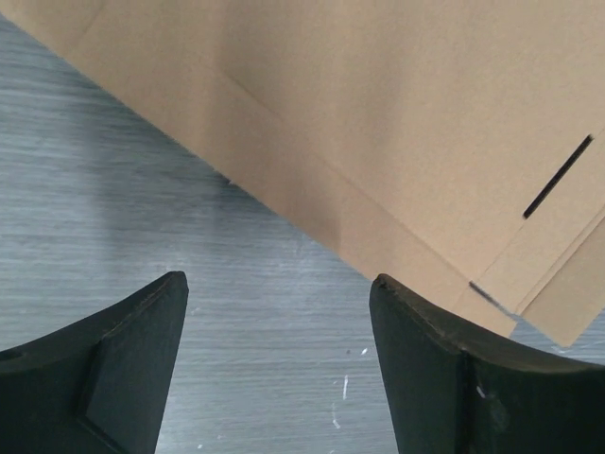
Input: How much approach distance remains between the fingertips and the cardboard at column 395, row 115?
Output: 66 millimeters
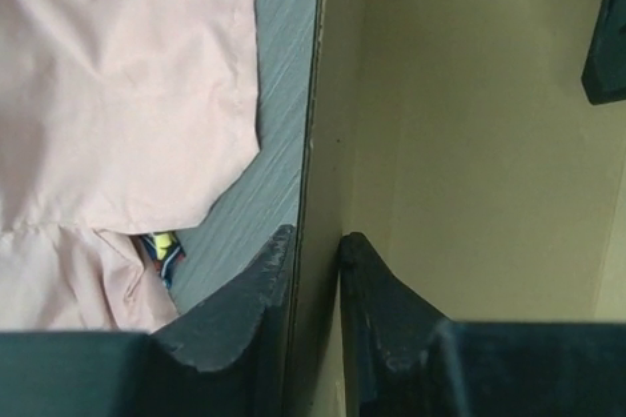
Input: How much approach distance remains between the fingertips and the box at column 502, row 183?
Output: 93 millimeters
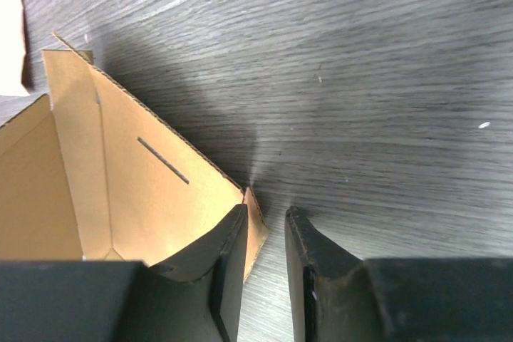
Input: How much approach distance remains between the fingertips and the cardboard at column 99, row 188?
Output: 71 millimeters
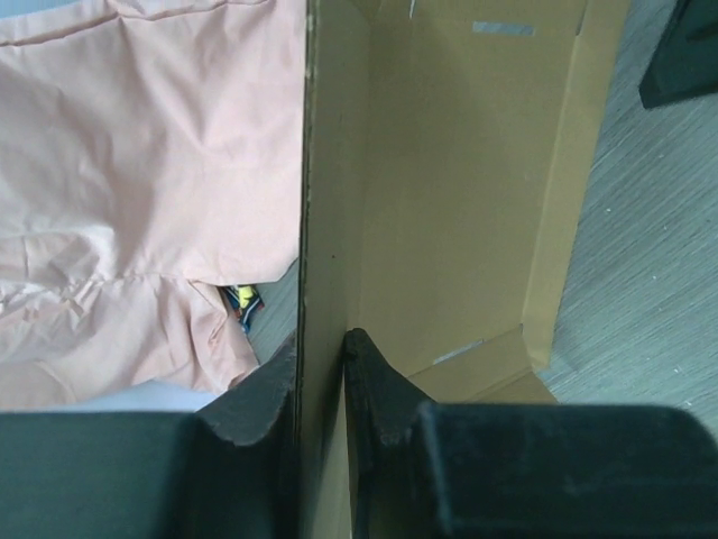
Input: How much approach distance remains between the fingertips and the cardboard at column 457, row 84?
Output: 128 millimeters
